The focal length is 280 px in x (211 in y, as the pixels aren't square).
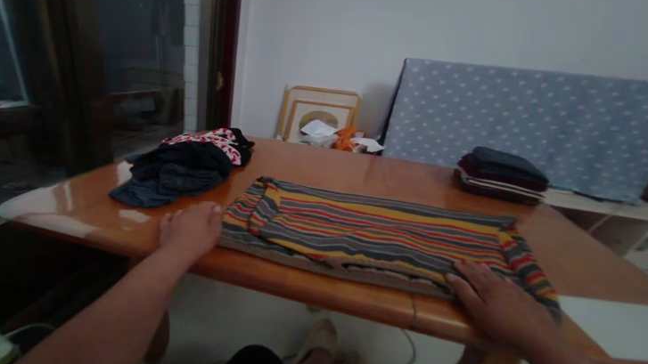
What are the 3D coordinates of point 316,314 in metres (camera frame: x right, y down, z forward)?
(-0.036, 0.572, 1.061)

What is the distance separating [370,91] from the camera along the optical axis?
161.0 centimetres

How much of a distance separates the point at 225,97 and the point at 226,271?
148.6 centimetres

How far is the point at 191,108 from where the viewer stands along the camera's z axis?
1621 mm

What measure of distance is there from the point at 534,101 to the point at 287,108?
51.20 inches

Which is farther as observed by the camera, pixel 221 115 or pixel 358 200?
pixel 221 115

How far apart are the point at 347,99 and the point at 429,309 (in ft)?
5.060

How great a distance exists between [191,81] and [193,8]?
0.507 m

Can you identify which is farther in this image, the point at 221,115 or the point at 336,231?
the point at 221,115

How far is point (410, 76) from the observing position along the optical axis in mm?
1398

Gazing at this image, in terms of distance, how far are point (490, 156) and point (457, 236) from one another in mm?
407

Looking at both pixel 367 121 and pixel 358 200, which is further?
pixel 367 121

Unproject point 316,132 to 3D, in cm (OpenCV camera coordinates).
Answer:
(-4.8, -39.2, 166.4)

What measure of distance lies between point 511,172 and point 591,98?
1.085 m

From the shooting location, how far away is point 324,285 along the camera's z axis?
0.450 meters

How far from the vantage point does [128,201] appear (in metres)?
0.539

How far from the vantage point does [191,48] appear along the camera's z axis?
54.44 inches

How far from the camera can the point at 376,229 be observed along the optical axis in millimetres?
596

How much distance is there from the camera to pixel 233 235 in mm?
503

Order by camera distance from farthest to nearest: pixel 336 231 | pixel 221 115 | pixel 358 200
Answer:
pixel 221 115 → pixel 358 200 → pixel 336 231

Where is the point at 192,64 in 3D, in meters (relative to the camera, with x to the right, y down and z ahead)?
(-0.758, -0.899, 1.439)

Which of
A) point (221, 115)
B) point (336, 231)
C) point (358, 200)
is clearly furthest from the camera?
point (221, 115)

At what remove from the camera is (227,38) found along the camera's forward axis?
131.9 cm
